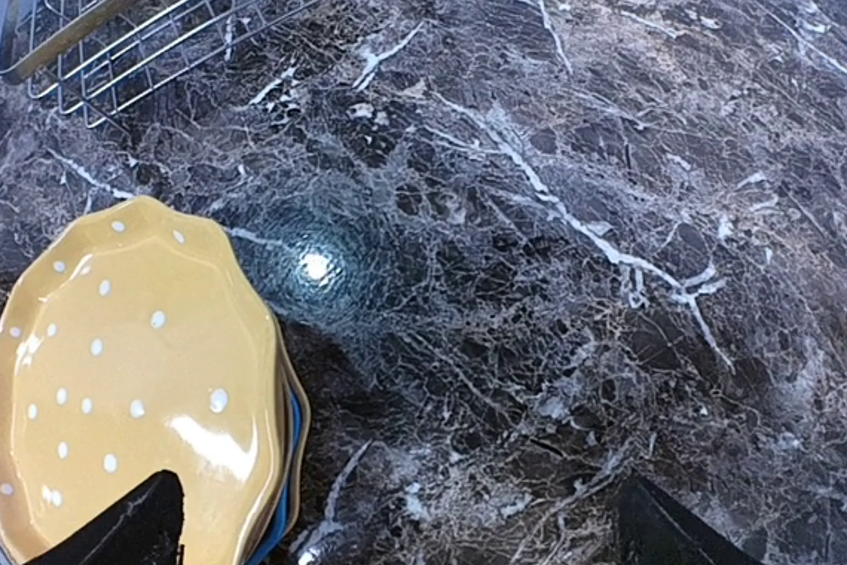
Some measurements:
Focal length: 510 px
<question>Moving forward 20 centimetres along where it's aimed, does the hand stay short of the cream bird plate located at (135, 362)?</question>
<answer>No.</answer>
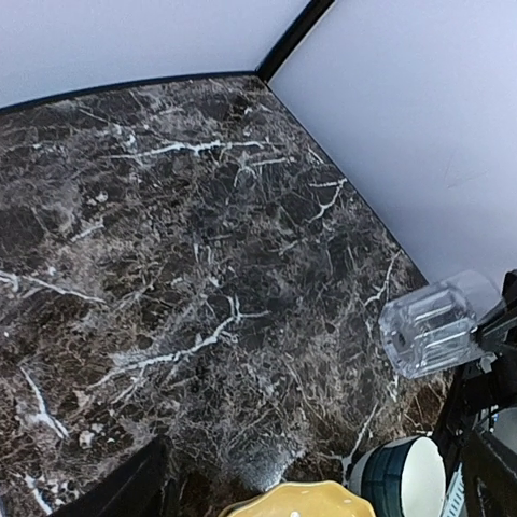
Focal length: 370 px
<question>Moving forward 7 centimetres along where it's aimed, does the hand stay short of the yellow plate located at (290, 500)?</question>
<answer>Yes.</answer>
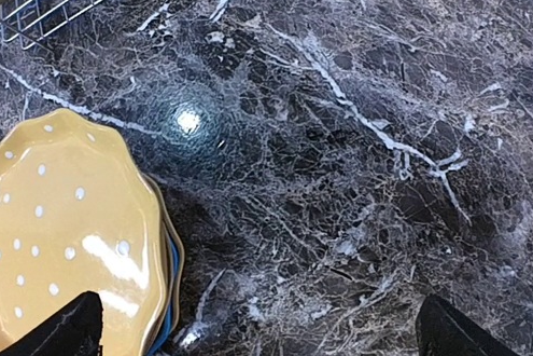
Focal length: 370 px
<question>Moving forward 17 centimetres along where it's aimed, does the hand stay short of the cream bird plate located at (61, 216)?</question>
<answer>No.</answer>
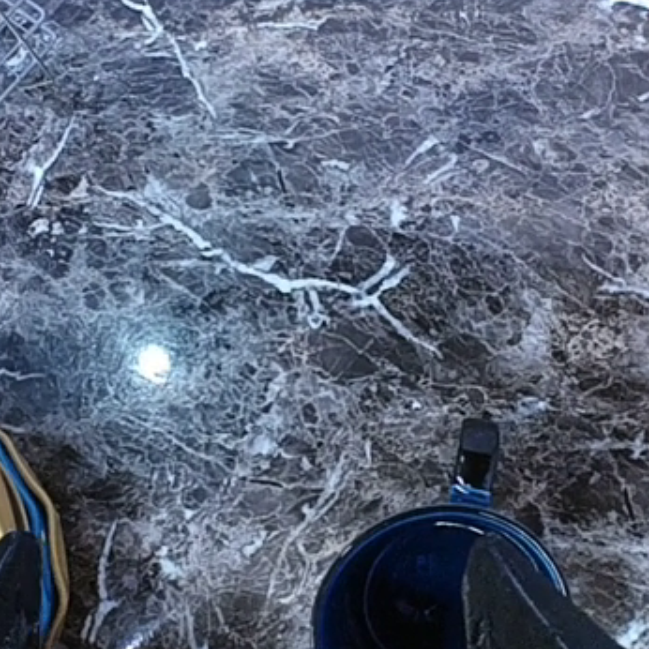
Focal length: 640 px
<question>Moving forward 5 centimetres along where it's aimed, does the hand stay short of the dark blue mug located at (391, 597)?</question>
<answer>Yes.</answer>
